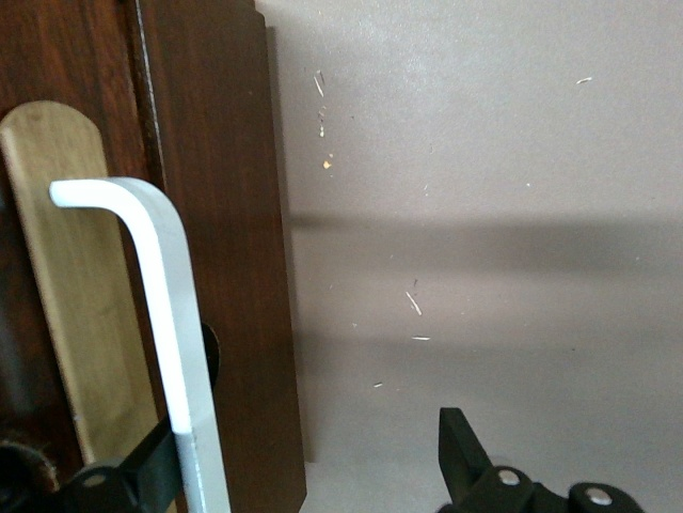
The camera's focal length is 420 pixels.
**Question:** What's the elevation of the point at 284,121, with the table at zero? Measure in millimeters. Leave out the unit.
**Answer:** 0

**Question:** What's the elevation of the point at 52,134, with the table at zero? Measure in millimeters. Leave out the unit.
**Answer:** 150

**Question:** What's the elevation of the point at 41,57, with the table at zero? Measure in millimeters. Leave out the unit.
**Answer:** 145

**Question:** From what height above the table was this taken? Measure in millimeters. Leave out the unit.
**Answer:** 243

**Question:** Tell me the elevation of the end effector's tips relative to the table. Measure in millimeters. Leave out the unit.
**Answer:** 112

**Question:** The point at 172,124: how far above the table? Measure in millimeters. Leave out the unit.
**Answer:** 102

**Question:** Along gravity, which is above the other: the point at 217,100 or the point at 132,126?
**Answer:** point at 132,126

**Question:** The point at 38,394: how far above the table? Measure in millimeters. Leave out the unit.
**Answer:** 171

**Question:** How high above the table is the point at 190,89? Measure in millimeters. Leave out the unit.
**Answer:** 86

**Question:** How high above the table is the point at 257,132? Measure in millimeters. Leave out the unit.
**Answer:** 31

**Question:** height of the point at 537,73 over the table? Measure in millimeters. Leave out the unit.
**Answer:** 0

